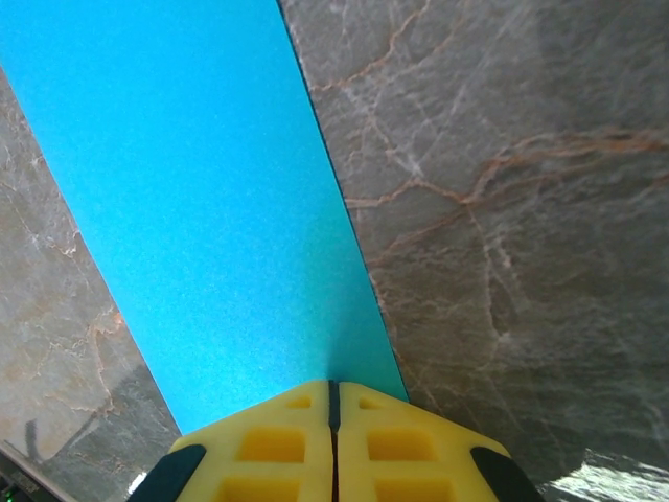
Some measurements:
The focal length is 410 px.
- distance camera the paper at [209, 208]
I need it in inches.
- 3.5 in
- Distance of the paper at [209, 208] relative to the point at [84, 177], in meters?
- 0.052 m
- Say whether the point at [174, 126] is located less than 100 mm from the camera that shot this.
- yes
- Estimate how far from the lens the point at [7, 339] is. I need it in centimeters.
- 23.0 cm
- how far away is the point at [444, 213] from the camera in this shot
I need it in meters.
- 0.064 m
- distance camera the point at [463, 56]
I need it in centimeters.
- 5.4 cm
